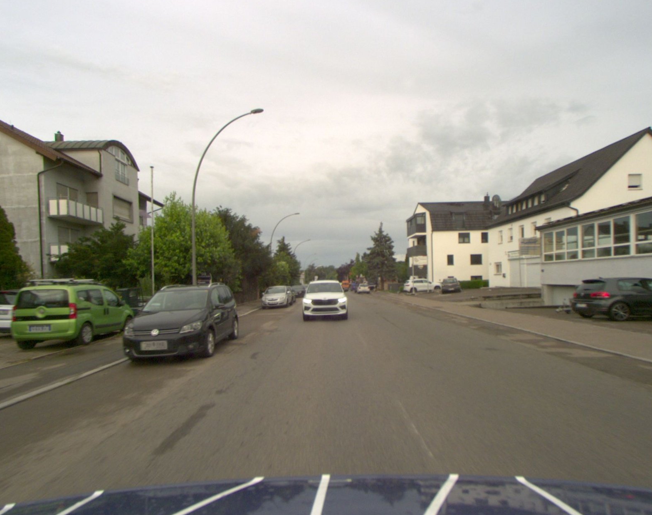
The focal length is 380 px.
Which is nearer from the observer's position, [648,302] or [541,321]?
[648,302]

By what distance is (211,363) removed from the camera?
8.15 metres

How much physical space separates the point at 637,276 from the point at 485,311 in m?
6.37

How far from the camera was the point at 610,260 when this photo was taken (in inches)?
707

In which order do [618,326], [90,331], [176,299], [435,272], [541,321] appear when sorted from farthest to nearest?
[435,272] → [541,321] → [618,326] → [90,331] → [176,299]

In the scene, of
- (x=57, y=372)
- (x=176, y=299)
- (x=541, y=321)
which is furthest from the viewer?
(x=541, y=321)

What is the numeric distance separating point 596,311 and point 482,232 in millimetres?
38352

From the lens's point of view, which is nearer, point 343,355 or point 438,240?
point 343,355

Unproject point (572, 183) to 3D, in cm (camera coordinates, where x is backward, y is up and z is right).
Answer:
(-3252, 615, 2084)

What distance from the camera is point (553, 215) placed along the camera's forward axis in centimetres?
3118

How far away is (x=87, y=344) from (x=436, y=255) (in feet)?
144

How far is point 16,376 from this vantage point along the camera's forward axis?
24.5ft

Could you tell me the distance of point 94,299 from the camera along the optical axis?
11.0 m

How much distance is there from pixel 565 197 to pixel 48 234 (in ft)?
121

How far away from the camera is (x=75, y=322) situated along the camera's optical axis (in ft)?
32.0

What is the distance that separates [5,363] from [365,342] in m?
8.89

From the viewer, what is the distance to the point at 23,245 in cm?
2276

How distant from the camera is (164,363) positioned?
724cm

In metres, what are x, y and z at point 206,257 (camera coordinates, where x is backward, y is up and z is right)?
(-22.45, -0.06, -7.03)

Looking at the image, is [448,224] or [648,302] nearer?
[648,302]

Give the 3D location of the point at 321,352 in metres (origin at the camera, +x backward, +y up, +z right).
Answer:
(-8.83, -2.28, -0.11)

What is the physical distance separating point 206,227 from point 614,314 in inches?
799

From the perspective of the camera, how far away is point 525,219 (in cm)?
3544
